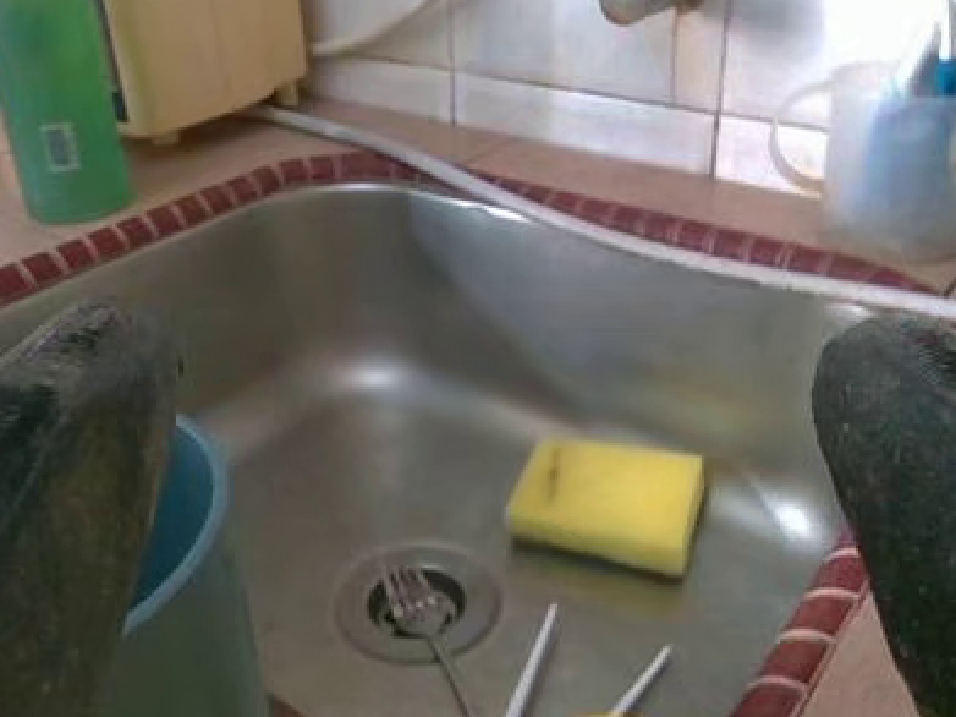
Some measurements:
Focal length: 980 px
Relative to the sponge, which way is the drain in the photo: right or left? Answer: Left.
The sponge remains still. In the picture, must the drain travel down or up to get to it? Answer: Up.
